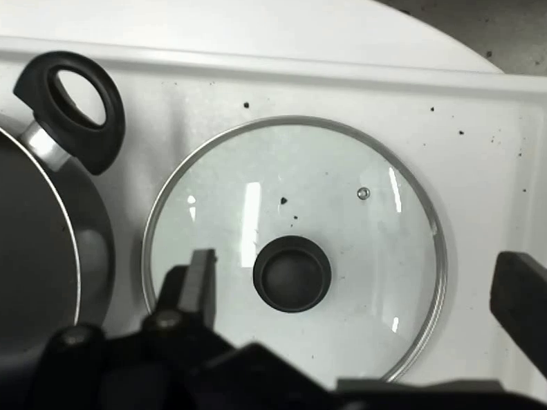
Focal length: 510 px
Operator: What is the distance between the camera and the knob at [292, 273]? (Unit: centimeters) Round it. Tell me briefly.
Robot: Looks like 36cm.
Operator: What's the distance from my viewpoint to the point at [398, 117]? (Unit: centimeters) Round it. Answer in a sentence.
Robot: It's roughly 40cm from the lens.
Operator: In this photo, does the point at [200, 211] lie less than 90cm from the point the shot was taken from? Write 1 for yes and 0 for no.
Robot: 1
